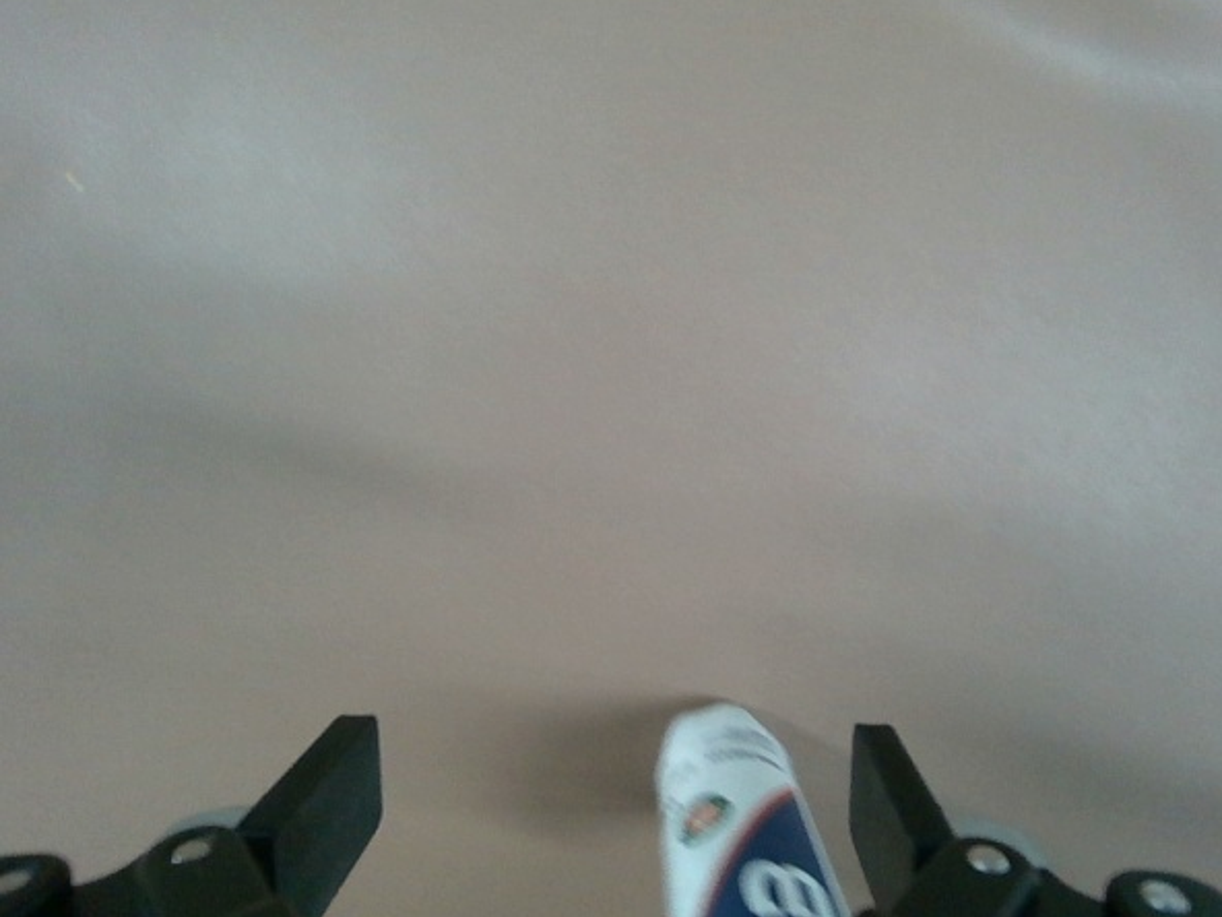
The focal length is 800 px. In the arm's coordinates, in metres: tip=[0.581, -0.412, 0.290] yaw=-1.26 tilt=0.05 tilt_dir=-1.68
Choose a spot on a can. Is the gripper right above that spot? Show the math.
Can: at (733, 841)
Spot straight below the gripper: (624, 518)
Error right in the image ≈ 0.044 m
Error up in the image ≈ -0.115 m
Image right, in the arm's axes = (cos(yaw), sin(yaw)) = (cos(-1.26), sin(-1.26)) = (0.306, -0.952)
Image up, in the arm's axes = (-sin(yaw), cos(yaw)) = (0.952, 0.306)
Move = error right · image right + error up · image up = 0.044 · (0.306, -0.952) + (-0.115) · (0.952, 0.306) = (-0.096, -0.077) m
Target = tip + move = (0.581, -0.412) + (-0.096, -0.077) = (0.485, -0.489) m
Length of the move = √((-0.096)² + (-0.077)²) = 0.123 m
Lined up (within 0.02 m)? 0.123 ≥ 0.02, so no
